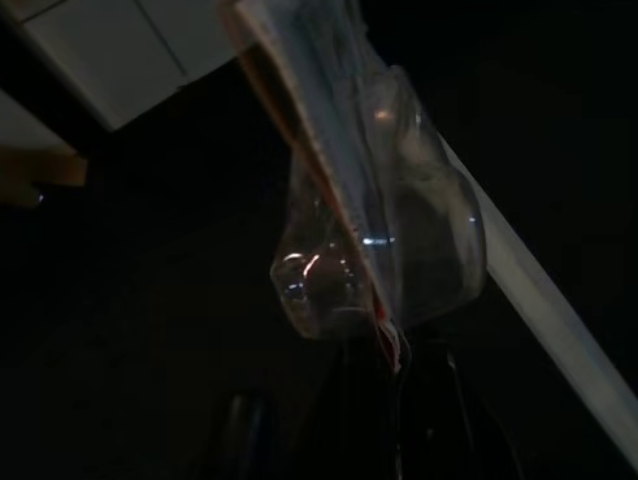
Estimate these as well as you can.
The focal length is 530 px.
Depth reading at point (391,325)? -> approx. 9.2 cm
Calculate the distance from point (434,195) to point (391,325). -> approx. 3.2 cm
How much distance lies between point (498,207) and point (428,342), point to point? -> approx. 64.6 cm
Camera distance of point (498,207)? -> approx. 69.4 cm
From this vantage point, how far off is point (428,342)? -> approx. 9.0 cm
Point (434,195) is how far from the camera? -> approx. 10.9 cm
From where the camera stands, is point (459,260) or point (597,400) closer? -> point (459,260)
